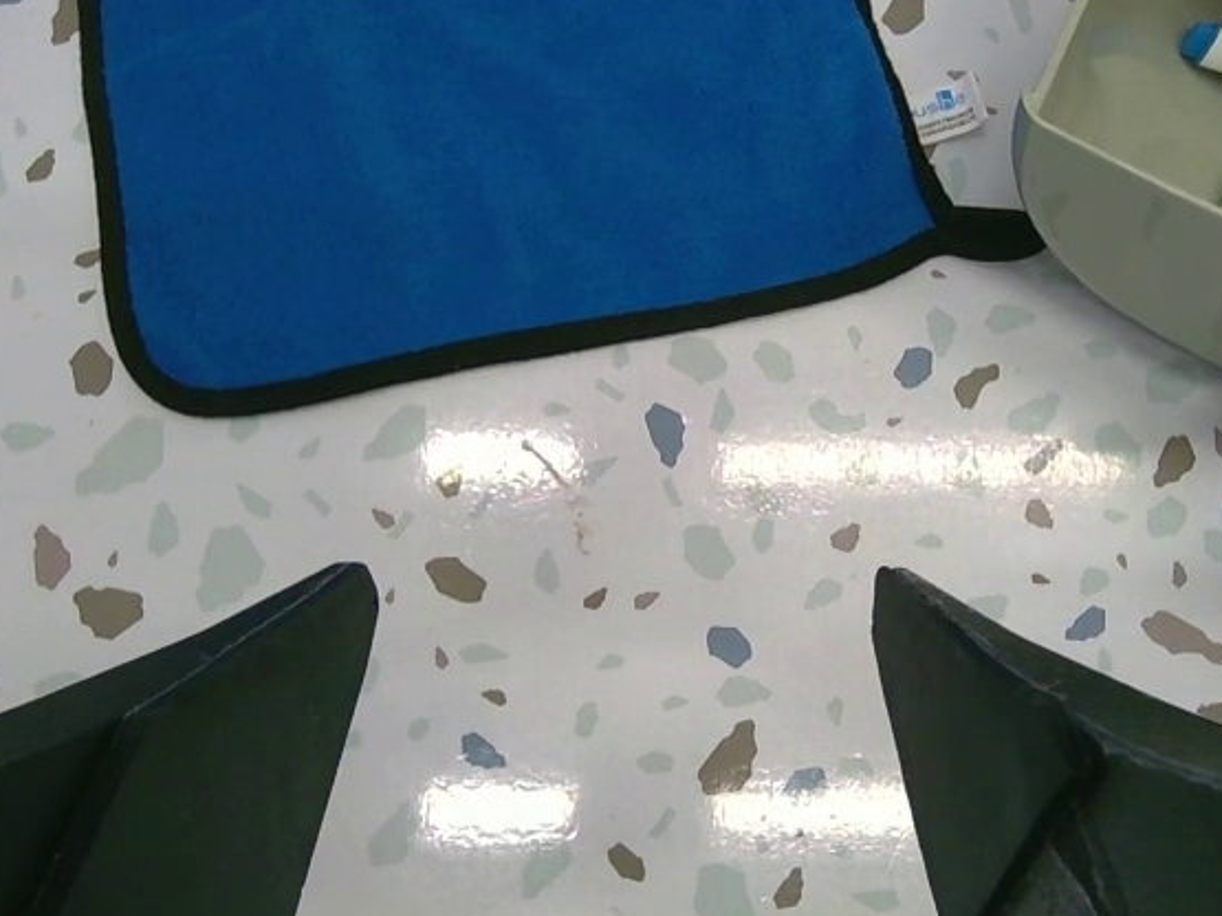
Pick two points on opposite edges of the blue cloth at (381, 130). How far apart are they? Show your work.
Physical span ≈ 28.3 cm
Endpoints: (97, 153), (889, 90)
Span in the image = √((889 − 97)² + (153 − 90)²) = 795 px
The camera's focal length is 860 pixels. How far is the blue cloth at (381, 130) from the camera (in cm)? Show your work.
Depth = focal length × physical span / span in the image = 860 × 28.3 / 795 = 30.6 cm
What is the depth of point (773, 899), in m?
0.27
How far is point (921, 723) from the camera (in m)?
0.12
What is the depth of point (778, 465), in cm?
29.2
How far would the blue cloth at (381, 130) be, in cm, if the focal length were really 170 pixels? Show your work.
Depth = focal length × physical span / span in the image = 170 × 28.3 / 795 = 6.1 cm
